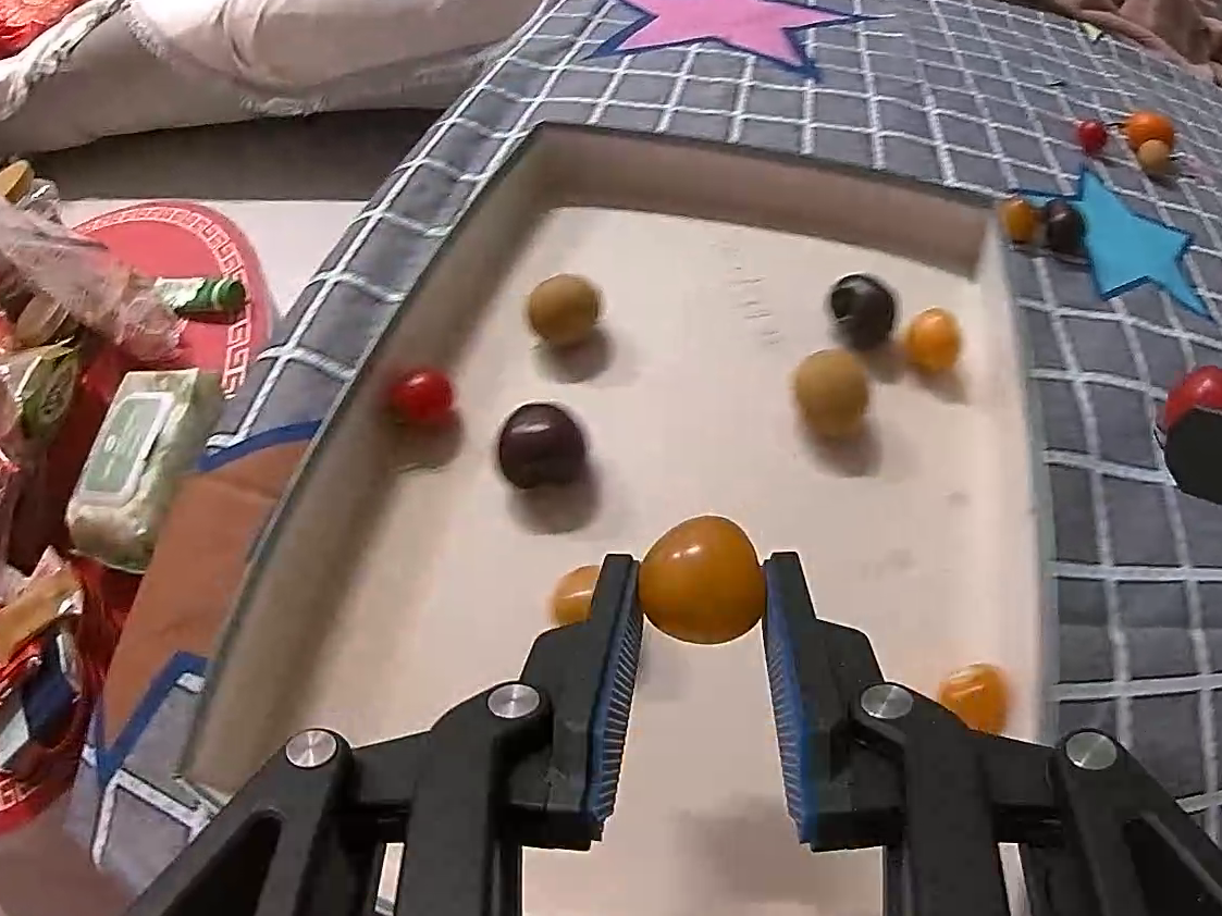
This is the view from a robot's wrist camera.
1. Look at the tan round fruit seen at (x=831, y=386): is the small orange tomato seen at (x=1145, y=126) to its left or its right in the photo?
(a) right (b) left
a
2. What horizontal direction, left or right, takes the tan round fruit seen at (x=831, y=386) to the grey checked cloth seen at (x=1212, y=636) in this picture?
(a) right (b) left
a
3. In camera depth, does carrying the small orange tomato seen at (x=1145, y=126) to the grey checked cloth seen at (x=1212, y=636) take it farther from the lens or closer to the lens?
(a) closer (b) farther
a
